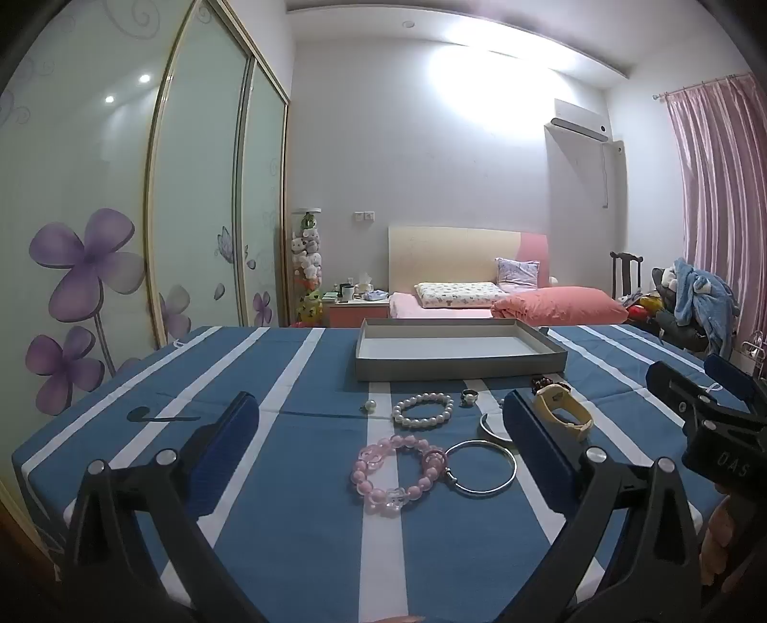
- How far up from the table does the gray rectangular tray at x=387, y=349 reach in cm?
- 3.5cm
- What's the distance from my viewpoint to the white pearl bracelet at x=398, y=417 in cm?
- 30.4cm
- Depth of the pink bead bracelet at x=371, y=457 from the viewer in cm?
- 24.5cm
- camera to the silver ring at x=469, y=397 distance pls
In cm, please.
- 33.5cm
